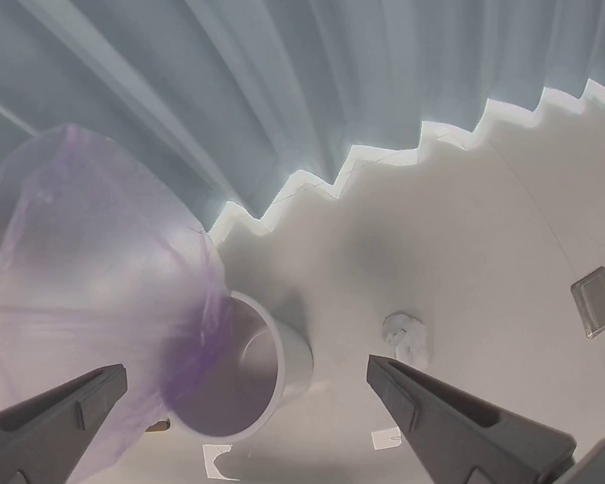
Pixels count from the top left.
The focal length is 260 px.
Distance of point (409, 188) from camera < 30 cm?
nope
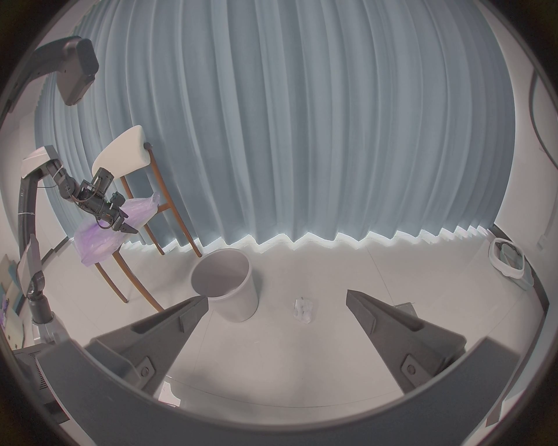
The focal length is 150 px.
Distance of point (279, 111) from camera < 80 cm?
yep
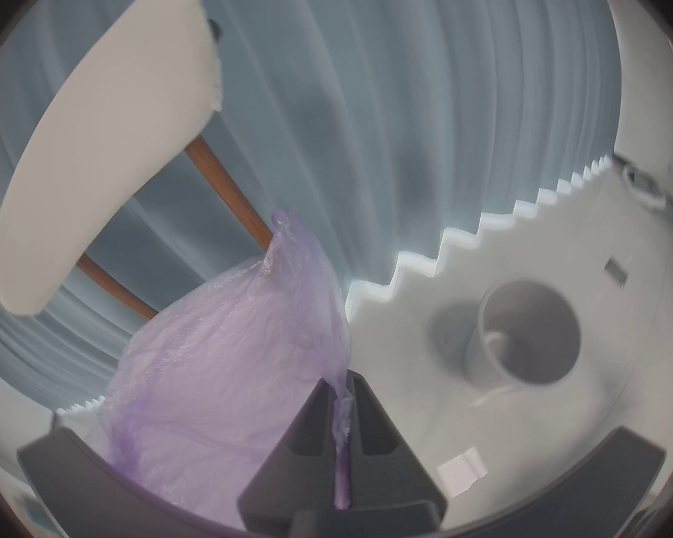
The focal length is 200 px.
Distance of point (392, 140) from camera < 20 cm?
nope
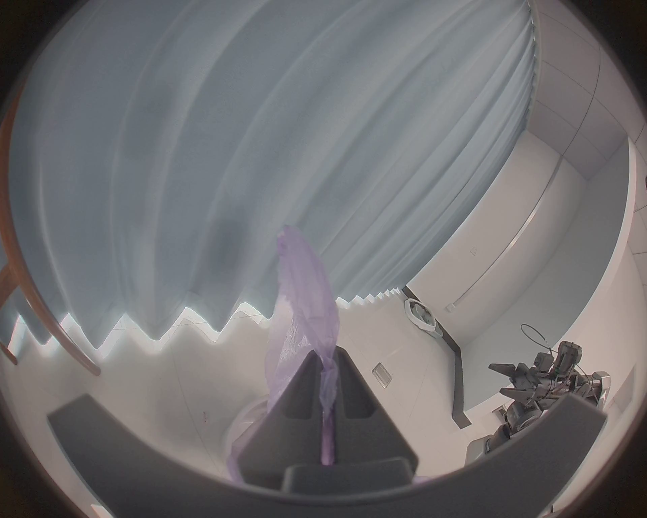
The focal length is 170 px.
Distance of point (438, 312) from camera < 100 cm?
nope
